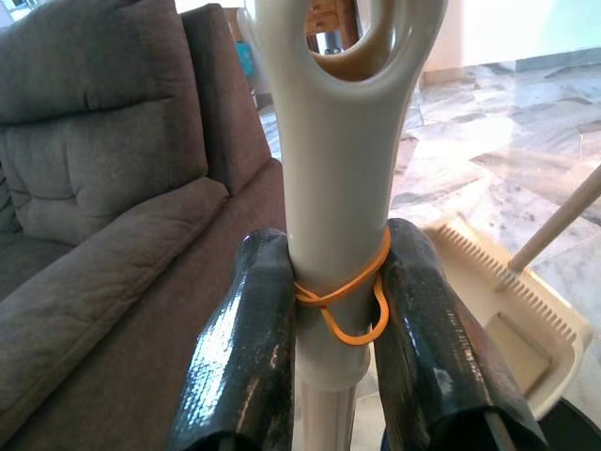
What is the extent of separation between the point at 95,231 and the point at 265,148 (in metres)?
0.452

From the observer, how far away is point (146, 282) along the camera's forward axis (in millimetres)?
682

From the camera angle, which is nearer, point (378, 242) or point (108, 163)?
point (378, 242)

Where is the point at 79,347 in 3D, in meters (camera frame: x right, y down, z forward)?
(-0.337, 0.188, 0.574)

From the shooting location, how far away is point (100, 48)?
749 millimetres

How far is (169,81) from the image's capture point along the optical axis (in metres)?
0.774

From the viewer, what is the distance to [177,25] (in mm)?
783

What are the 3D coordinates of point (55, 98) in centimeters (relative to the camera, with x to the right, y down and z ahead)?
(-53.9, -27.1, 83.2)

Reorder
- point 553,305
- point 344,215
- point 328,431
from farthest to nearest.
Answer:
point 553,305
point 328,431
point 344,215

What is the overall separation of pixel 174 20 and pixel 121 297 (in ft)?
1.828

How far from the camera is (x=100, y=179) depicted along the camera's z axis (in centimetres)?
83.6

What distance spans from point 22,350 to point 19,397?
0.063 metres

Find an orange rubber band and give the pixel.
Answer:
[351,285]

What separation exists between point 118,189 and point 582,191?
80.9cm

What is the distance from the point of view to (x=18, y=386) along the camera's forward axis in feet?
1.673

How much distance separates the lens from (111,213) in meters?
0.849

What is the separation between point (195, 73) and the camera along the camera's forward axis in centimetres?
82.8

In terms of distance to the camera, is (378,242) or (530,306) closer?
(378,242)
